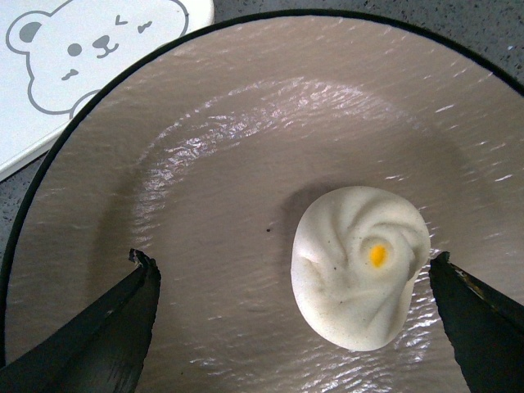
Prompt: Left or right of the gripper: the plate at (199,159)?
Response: left

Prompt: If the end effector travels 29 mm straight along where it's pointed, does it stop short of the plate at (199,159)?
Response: yes

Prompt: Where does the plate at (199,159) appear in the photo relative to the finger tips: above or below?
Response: above

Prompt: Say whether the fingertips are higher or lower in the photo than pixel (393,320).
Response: higher

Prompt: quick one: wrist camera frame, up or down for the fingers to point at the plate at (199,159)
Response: up

